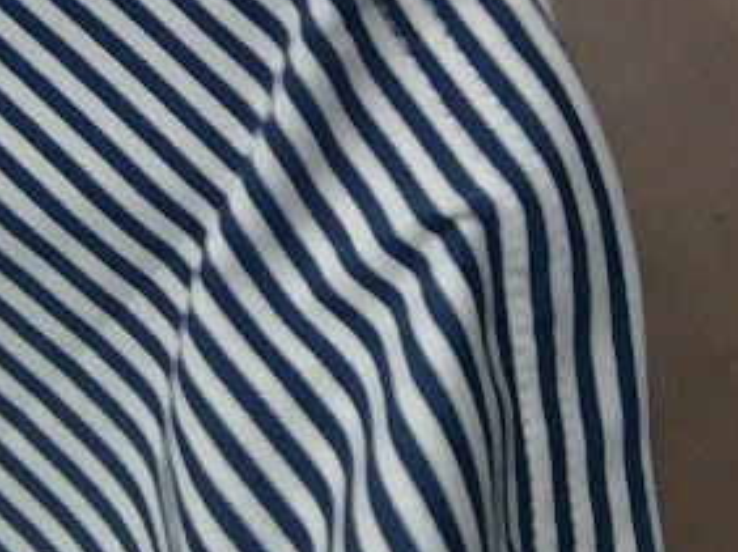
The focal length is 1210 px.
Operator: Give me the range from the camera to pixel column 595, row 100. Roughly is fine.
Robot: 20 centimetres
Operator: Could you tell me how far apart pixel column 616, row 459 and pixel column 529, row 375 really are? Roughly is fine.
Robot: 2 centimetres
Operator: Depth estimate for pixel column 448, row 255, please. Roughly is fine.
Robot: 18 centimetres
Operator: Please determine how far apart pixel column 629, row 469 and pixel column 320, row 98 are. Roughly is fine.
Robot: 8 centimetres
Operator: How far away from the viewer does pixel column 213, row 255 sit? Roughly is fine.
Robot: 20 centimetres
Operator: What's the camera's distance to pixel column 616, row 459? Roughly is fine.
Robot: 20 centimetres
Operator: Pixel column 320, row 98 is how far from the camera? Roughly is fine.
Robot: 19 centimetres
Operator: What distance separates pixel column 448, row 255 from pixel column 213, row 255? Roughly is fine.
Robot: 4 centimetres
